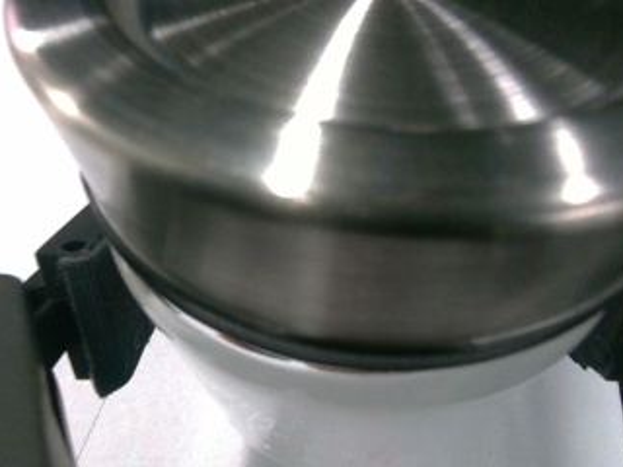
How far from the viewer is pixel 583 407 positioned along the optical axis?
6.64 inches

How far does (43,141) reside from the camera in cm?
23.1

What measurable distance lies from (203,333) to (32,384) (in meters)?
0.026

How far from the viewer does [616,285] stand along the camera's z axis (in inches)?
2.83

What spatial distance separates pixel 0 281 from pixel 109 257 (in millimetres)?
17

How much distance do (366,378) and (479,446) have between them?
0.124 metres

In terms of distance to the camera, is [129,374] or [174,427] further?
[174,427]

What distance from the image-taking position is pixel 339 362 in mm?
66

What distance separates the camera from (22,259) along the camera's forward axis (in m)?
0.194

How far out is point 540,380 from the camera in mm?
174

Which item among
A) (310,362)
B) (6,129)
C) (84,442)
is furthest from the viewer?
(6,129)

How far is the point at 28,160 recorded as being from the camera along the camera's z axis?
22.4 cm

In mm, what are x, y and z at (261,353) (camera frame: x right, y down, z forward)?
(-8, 20, 69)

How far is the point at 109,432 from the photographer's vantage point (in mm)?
158

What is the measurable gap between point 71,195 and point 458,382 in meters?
0.210

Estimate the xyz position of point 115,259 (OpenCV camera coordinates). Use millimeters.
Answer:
(-38, 5, 81)

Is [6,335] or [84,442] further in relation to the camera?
[84,442]

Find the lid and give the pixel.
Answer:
(370, 146)
